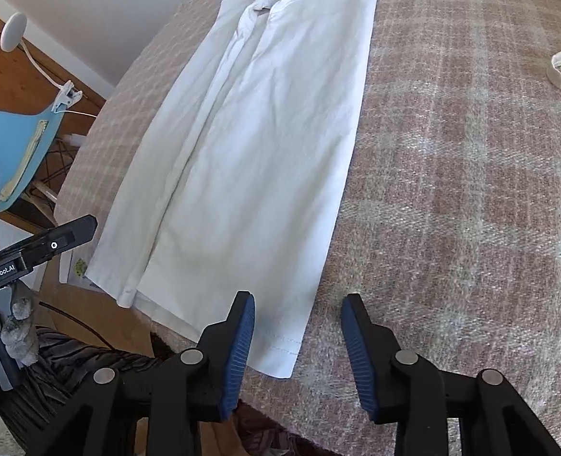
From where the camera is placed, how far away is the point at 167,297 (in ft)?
0.59

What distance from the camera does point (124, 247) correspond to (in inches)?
8.90

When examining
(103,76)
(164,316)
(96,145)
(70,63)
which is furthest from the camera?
(103,76)

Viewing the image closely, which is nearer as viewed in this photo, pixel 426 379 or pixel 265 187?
pixel 426 379

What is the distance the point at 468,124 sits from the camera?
121mm

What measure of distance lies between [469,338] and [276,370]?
0.282 ft

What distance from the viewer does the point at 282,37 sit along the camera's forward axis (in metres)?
0.22

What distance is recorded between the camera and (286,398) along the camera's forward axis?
12.3 cm

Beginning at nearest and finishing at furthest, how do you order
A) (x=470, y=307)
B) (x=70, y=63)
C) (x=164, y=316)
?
(x=470, y=307) → (x=164, y=316) → (x=70, y=63)

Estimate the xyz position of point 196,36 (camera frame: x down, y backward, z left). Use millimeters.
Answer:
(-277, -353, 125)

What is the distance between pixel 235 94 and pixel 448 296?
201 mm

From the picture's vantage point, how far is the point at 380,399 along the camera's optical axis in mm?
63

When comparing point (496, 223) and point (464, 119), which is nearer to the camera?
point (496, 223)

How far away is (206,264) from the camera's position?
0.17 meters

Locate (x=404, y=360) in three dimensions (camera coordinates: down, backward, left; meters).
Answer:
(0.038, -0.072, -0.035)

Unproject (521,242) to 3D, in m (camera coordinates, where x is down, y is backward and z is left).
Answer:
(0.006, -0.093, -0.099)

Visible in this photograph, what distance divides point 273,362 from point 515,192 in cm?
13.5

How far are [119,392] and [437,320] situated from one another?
0.11m

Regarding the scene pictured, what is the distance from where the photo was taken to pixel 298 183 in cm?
15.3

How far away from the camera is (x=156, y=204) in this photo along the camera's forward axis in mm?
215

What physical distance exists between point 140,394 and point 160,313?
0.407ft
